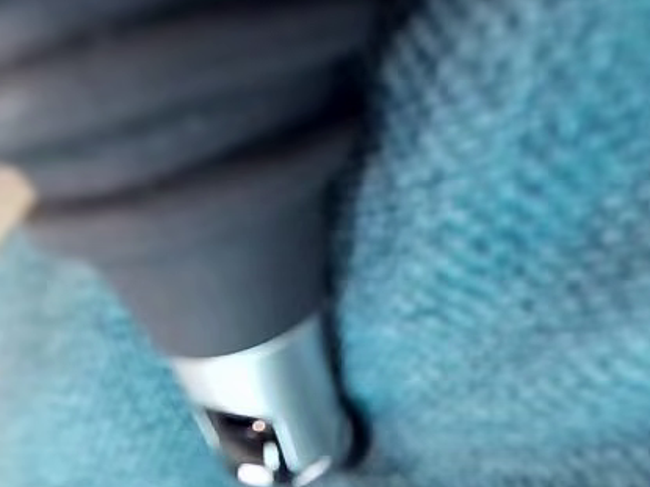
Input: Between point (195, 454) and the teal cloth at (597, 271), which is nearer the lens? Reply in plain English.
Output: The teal cloth at (597, 271), I think.
Input: What distance is point (635, 450) from the camera at? Reply in plain English.
Output: 64 millimetres, roughly.
Input: Looking at this photo, what's the depth of point (202, 304)? Reply in plain English.
Output: Point (202, 304) sits about 74 millimetres away.
Input: Which lies at a shorter distance from the camera: point (274, 196) or point (18, 447)? Reply in plain English.
Output: Pretty sure it's point (274, 196).
